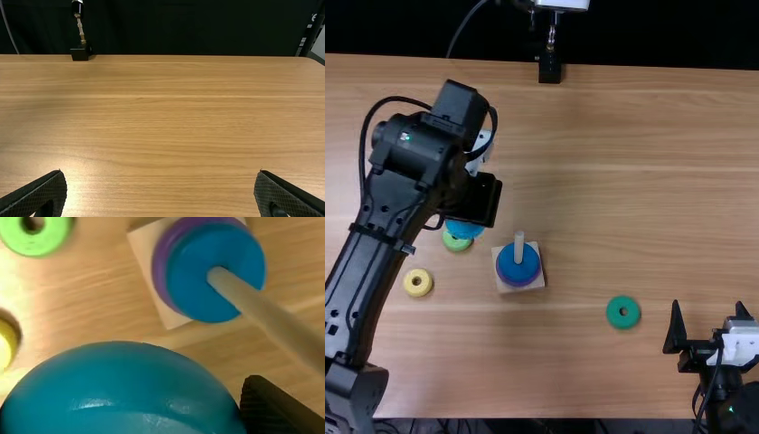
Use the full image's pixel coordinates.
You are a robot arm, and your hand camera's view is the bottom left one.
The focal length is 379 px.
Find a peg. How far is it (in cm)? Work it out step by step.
Location: (295, 339)
Endpoints: (280, 346), (301, 321)
Apparent size = √((301 - 280)² + (346 - 321)²) = 33 px
Actual size ≈ 1.3 cm
Depth = focal length · actual size / apparent size = 379 · 1.3 / 33 = 14.9 cm
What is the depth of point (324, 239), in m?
0.307
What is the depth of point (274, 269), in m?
0.310
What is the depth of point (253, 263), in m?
0.242
